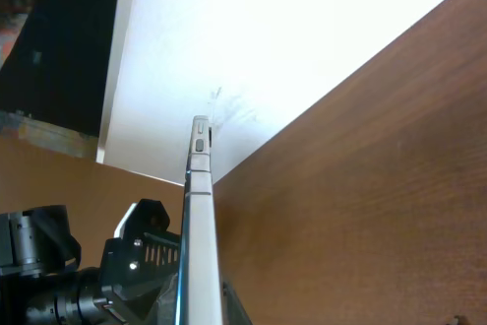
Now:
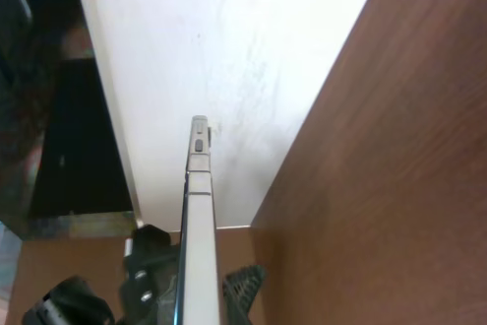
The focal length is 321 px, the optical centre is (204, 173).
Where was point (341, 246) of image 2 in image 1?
[287, 242]
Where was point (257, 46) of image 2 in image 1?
[290, 27]
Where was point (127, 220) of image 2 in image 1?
[82, 142]
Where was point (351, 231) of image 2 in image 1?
[302, 232]
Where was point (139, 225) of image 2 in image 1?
[99, 154]
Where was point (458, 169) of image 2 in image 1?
[423, 218]
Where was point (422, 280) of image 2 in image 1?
[350, 295]
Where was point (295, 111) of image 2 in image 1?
[293, 103]
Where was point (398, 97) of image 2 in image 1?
[399, 132]
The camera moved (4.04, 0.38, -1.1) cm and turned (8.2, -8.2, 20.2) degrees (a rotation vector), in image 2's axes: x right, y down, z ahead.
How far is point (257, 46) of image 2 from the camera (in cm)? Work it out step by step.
Match in image 1: (290, 27)
Lens distortion: small
With the camera's turn undone = (290, 27) rotated by (-8.2, 8.2, -20.2) degrees = (286, 47)
Shift in x = 286 - 257 = 29 px
Pixels from centre = 286 - 204 = 82 px
Depth = (focal length * move right - pixels from centre * move ahead) / shift = (321 * 4.04 - 82 * (-1.1)) / 29 = (1296.84 - (-90.2)) / 29 = 1387.04 / 29 = 47.8 cm
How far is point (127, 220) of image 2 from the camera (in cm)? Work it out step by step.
Match in image 1: (82, 142)
Lens distortion: small
With the camera's turn undone = (82, 142) rotated by (-8.2, 8.2, -20.2) degrees = (136, 222)
Shift in x = 136 - 127 = 9 px, too small to triangulate
Depth ≈ 103.9 cm
